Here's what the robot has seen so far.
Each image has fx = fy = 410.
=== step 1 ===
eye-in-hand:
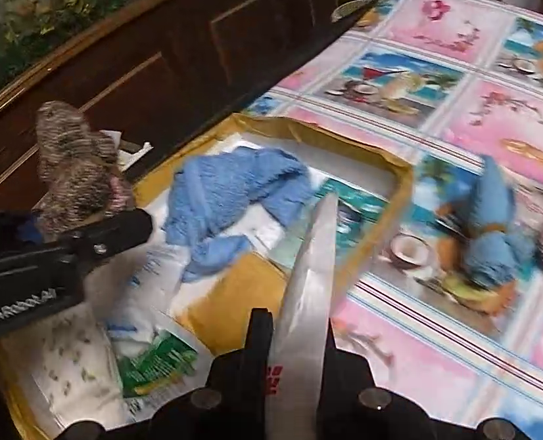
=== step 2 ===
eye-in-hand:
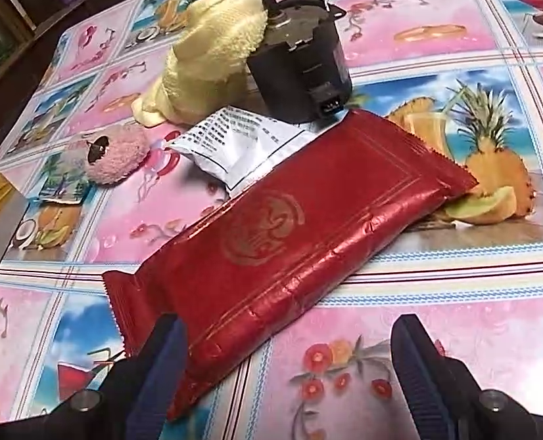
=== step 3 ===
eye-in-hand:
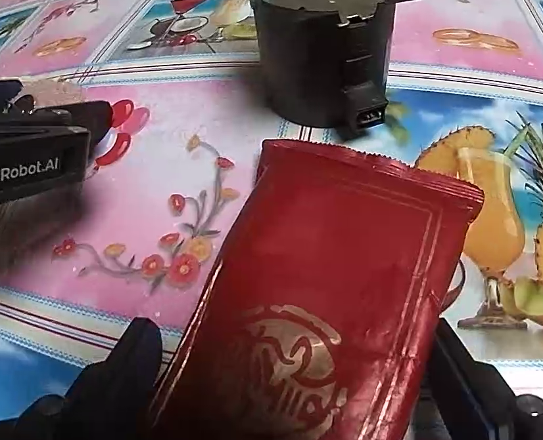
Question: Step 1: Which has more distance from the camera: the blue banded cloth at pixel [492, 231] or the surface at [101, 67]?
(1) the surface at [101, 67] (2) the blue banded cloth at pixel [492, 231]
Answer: 1

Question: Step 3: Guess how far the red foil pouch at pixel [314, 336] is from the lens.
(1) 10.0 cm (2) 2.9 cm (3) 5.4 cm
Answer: 1

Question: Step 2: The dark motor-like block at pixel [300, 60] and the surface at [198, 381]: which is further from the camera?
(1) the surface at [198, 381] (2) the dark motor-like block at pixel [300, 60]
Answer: 2

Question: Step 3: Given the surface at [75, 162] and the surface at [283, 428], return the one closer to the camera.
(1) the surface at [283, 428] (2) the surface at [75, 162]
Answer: 1

